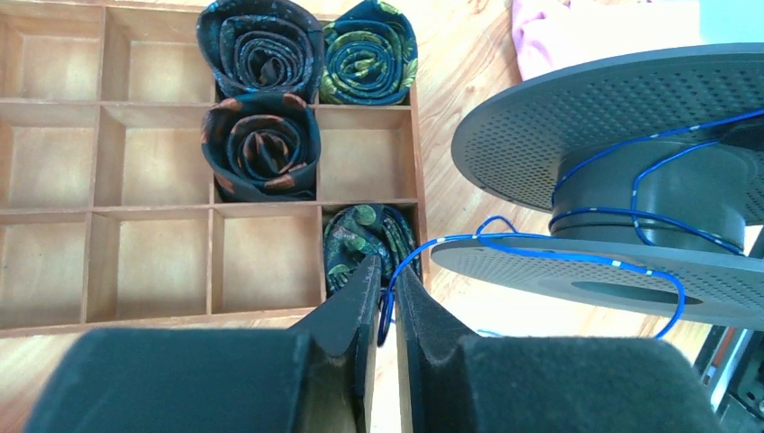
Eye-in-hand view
If this photo were printed as a transparency, would the dark grey perforated round spool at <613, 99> appear on the right or left when viewed face-up? Right.
Does the left side of the frame lie nearer to the pink cloth at <582, 32> than the right side does? No.
